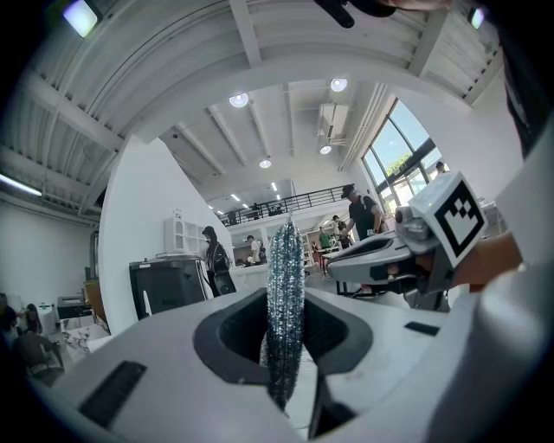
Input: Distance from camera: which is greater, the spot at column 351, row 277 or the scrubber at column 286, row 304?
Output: spot at column 351, row 277
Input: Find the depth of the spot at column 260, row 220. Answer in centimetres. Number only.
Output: 649.6
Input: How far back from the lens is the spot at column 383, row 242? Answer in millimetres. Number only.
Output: 146
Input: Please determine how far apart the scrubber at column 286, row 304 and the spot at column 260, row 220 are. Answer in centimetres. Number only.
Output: 648.6
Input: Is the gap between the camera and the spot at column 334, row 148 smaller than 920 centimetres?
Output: yes
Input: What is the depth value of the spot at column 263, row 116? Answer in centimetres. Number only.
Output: 436.5
